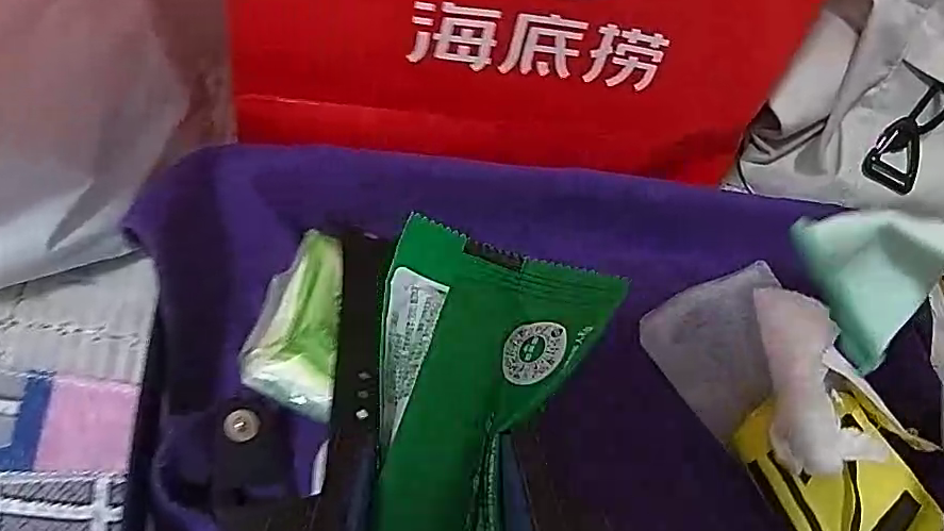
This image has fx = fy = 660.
Q: A mislabeled point sits on the small green tissue pack at (292, 337) although it was supposed to mark the green packet at (467, 449). Is the mistake an offset to the left or right? Format: JSON
A: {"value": "left"}
Q: Rotate the picture 90 degrees clockwise. Does the yellow pouch at (850, 513) end up above or below the green packet at (467, 449)? Format: JSON
A: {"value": "below"}
Q: If you packed items into a bag while scanning the picture left to right, would the small green tissue pack at (292, 337) go in after the yellow pouch at (850, 513)? Format: JSON
A: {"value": "no"}
Q: If you stood in front of the camera looking at it, would the purple cloth at (616, 396) be on your left? Format: JSON
A: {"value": "yes"}
